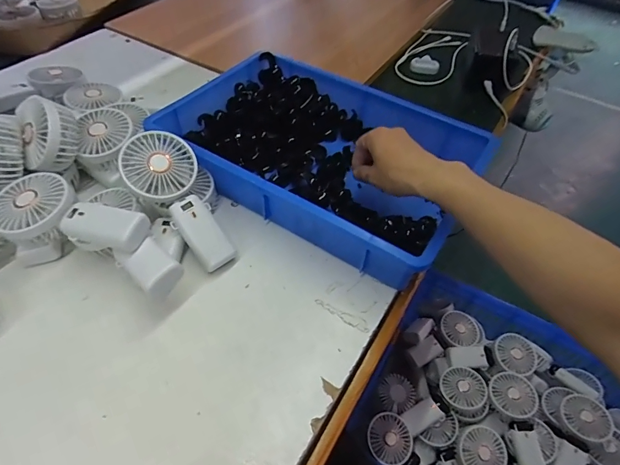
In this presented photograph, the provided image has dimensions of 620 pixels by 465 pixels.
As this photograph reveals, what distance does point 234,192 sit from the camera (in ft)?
1.741

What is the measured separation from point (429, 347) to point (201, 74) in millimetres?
766

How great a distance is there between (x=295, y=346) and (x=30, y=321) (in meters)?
0.298

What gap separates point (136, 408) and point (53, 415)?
0.078 meters

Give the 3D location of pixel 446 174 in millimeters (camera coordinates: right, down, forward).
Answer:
(142, -61, 409)

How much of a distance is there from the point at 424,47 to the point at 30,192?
87.6cm

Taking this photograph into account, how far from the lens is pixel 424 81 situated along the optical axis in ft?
2.895

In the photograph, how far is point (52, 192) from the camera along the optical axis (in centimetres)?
45.6

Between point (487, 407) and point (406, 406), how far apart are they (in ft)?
0.544

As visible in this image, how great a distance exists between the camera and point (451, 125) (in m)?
0.587

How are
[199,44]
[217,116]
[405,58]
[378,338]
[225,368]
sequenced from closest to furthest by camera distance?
[225,368]
[378,338]
[217,116]
[405,58]
[199,44]

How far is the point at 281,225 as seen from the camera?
53.2 cm

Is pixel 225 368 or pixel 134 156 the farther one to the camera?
pixel 134 156

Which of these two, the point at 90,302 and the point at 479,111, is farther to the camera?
the point at 479,111

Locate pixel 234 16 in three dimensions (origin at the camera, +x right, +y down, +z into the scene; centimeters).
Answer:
(-20.9, -60.0, 109.0)

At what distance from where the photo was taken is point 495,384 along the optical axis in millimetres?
809

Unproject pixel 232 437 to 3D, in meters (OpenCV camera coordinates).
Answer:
(-0.074, 0.194, 0.371)

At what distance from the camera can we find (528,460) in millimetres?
726

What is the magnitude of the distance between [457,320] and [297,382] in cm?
62.9

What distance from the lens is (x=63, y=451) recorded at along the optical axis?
36.0 cm

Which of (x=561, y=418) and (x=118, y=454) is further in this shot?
(x=561, y=418)

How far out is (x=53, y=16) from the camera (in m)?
0.957

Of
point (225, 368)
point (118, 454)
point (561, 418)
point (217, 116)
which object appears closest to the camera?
point (118, 454)
